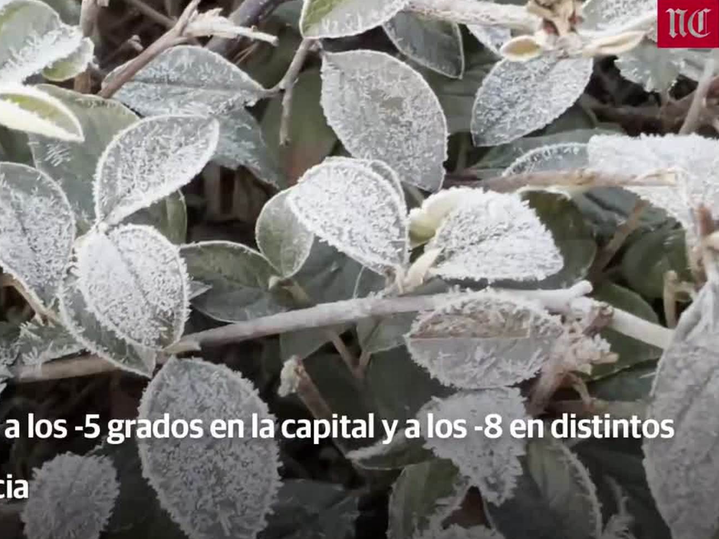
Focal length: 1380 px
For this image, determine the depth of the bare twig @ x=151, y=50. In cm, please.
25.0
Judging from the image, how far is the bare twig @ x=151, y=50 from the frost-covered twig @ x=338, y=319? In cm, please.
6.0
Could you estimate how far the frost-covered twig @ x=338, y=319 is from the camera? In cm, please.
23.7
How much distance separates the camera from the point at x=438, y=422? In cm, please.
23.4
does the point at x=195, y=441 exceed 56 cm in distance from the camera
no
